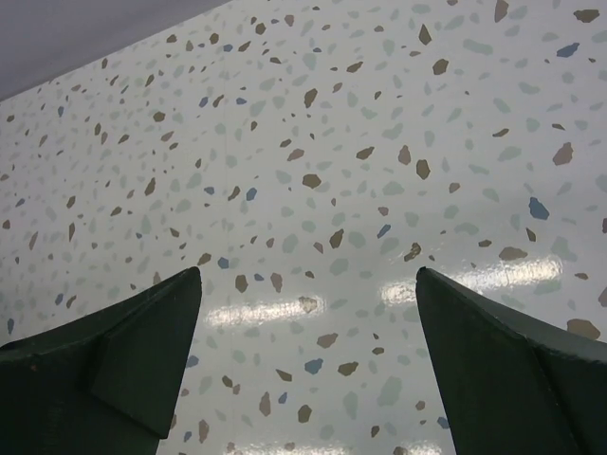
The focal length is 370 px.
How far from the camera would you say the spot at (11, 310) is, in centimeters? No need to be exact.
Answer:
About 50 centimeters.
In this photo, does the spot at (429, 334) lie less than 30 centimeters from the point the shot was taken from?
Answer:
Yes.
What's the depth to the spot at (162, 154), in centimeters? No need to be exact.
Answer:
About 48 centimeters.
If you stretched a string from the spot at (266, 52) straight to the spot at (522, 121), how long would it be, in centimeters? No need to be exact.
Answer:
About 30 centimeters.
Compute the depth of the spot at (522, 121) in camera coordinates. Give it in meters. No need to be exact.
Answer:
About 0.33 meters.
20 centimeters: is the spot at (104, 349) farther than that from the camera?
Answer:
No.
